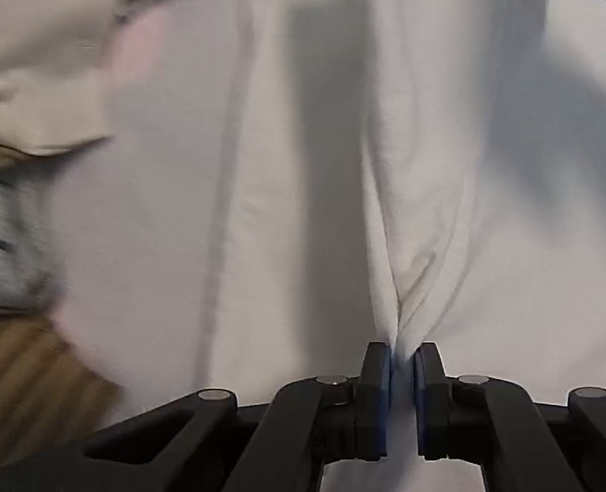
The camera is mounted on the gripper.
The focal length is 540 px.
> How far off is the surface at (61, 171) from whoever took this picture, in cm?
21 cm
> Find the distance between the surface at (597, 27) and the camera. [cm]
34 cm
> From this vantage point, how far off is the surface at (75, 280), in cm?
21 cm
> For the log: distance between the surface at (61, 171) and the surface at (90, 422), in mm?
99 mm
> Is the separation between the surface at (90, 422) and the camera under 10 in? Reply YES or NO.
YES
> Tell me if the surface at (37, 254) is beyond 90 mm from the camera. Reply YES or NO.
YES
